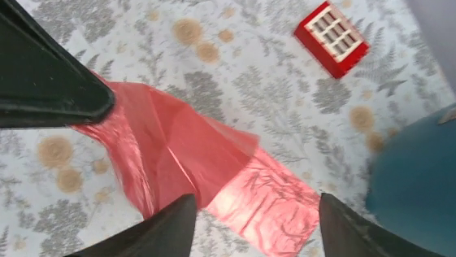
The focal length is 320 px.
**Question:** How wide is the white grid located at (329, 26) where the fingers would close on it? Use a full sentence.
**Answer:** A gripper closing on the white grid located at (329, 26) needs an opening of about 0.074 m.

